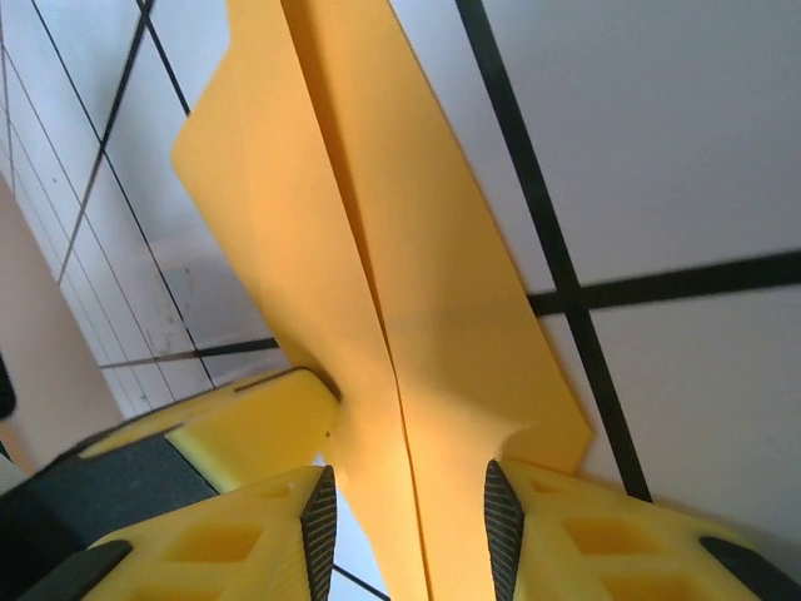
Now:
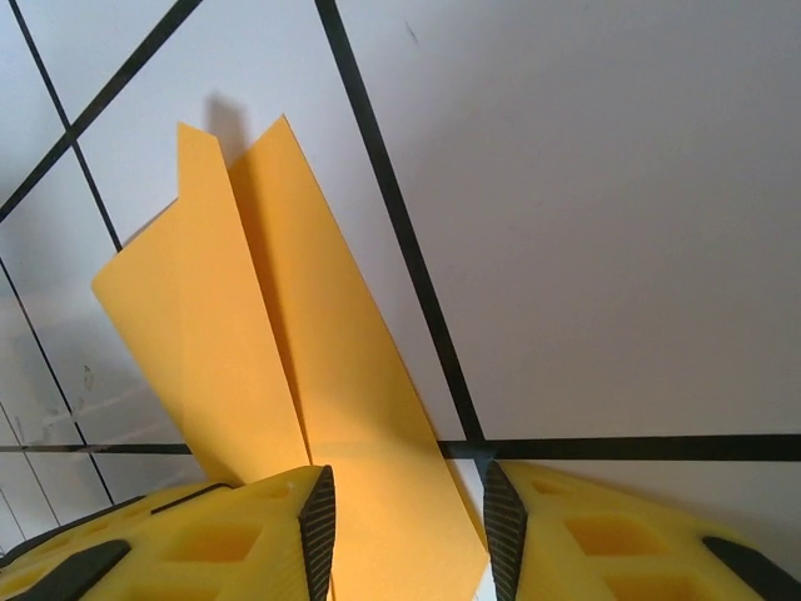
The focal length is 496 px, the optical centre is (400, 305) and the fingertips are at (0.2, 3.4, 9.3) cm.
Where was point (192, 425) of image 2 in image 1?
[269, 304]
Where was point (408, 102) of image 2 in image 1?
out of view
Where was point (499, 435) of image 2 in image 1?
[599, 278]
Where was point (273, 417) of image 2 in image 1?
[347, 293]
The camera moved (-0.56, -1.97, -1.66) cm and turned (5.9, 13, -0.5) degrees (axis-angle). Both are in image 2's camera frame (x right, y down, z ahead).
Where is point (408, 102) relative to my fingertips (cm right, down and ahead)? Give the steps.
Same point in image 1: out of view, so can't triangulate
Estimated depth: about 7.8 cm
Right of the camera = (x - centre x) * depth / focal length = (408 - 400) * 7.8 / 496 = 0.1 cm
Down from the camera = (y - centre y) * depth / focal length = (102 - 305) * 7.8 / 496 = -3.2 cm
From the fingertips = (right, down, depth) - fingertips = (0.1, -3.2, 7.8) - (0.2, 3.4, 9.3) = (-0.1, -6.6, -1.5) cm
Between the fingers? no
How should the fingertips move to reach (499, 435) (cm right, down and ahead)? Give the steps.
Same point in image 1: (599, 278)
Lens distortion: small
Corrected for the turn = (599, 278) rotated by (-5.9, -13, 0.5) degrees = (477, 331)
Shift in y = 331 - 435 = -104 px
Pixels from centre = 331 - 305 = 26 px
Depth = (focal length * move down - pixels from centre * move ahead) / shift = (496 * (-1.97) - 26 * (-1.66)) / (-104) = (-977.12 - (-43.16)) / (-104) = -933.96 / (-104) = 9.0 cm
Right of the camera = (x - centre x) * depth / focal length = (499 - 400) * 9.0 / 496 = 1.8 cm
Down from the camera = (y - centre y) * depth / focal length = (435 - 305) * 9.0 / 496 = 2.4 cm
From the fingertips = (right, down, depth) - fingertips = (1.8, 2.4, 9.0) - (0.2, 3.4, 9.3) = (1.6, -1.0, -0.3) cm
Between the fingers? maybe
